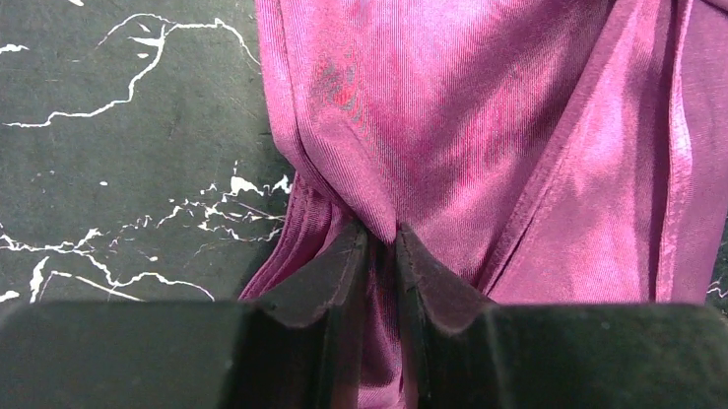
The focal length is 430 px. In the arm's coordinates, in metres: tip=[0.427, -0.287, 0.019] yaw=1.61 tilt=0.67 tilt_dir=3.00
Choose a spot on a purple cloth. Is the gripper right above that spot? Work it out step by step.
Purple cloth: pixel (508, 81)
Going straight down, the gripper lands at: (379, 227)
Offset right in the picture ≈ 0.044 m
Offset up in the picture ≈ 0.049 m
Picture right, in the arm's axes = (cos(yaw), sin(yaw)) = (cos(1.61), sin(1.61)) = (-0.039, 0.999)
Picture up, in the arm's axes = (-sin(yaw), cos(yaw)) = (-0.999, -0.039)
Move = offset right × picture right + offset up × picture up = 0.044 × (-0.039, 0.999) + 0.049 × (-0.999, -0.039) = (-0.051, 0.042) m
Goal = tip + move = (0.427, -0.287) + (-0.051, 0.042) = (0.376, -0.245) m
Distance to move = √((-0.051)² + 0.042²) = 0.066 m
Lined up (within 0.02 m)? 0.066 ≥ 0.02, so no
